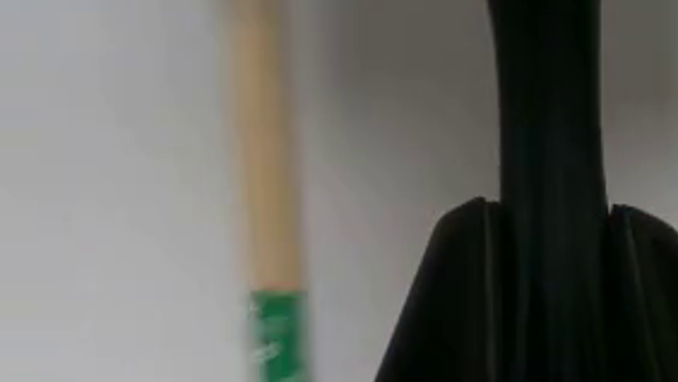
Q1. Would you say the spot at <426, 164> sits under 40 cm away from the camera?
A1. Yes.

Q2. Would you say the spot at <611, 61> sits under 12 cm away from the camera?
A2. No.

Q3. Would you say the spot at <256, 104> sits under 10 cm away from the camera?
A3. No.

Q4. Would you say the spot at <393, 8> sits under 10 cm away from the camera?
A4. No.

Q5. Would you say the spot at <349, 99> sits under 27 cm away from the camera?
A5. Yes.

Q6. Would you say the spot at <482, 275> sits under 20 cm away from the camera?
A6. Yes.

